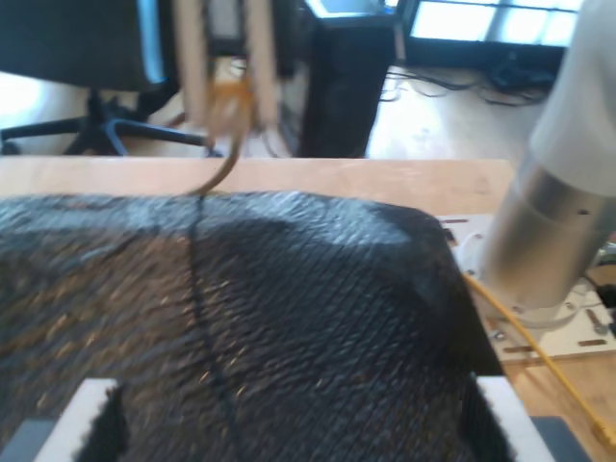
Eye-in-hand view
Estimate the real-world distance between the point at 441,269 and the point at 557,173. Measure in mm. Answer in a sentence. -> distance from the point at 441,269 to the point at 557,173 is roughly 117 mm
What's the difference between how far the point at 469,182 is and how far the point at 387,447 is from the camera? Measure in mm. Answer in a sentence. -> In this image, the point at 469,182 is behind the point at 387,447 by roughly 342 mm.
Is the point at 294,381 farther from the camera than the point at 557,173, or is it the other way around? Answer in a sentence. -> Of the point at 294,381 and the point at 557,173, the one sitting further away is the point at 557,173.
